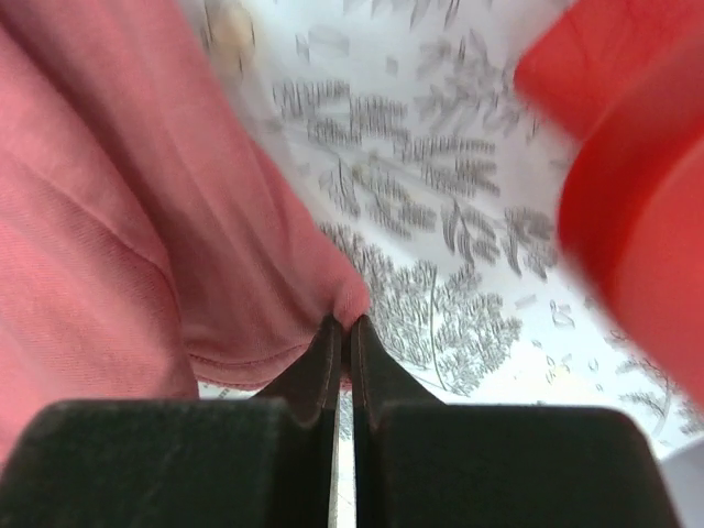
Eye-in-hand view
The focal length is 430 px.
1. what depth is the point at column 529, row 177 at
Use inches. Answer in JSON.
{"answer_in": 5.0}
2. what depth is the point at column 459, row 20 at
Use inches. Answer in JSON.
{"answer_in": 3.9}
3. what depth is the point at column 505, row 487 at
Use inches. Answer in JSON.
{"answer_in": 1.2}
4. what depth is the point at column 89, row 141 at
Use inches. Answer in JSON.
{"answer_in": 4.0}
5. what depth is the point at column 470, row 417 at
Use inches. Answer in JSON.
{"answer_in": 1.3}
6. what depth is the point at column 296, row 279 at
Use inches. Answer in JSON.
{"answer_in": 5.1}
